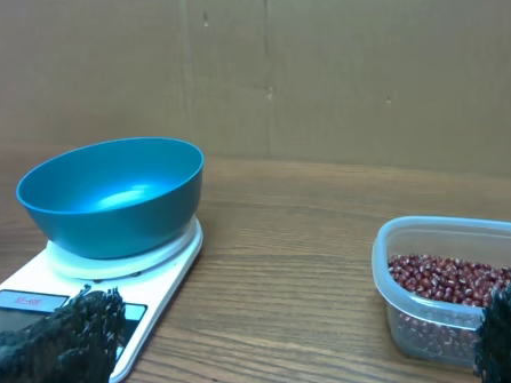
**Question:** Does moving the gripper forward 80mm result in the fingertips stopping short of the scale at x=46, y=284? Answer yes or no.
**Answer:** yes

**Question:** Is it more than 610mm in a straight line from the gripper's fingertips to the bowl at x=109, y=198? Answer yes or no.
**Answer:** no

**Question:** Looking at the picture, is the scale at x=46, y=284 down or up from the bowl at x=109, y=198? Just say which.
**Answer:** down

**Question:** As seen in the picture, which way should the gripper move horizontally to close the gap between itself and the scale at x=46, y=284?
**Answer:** left

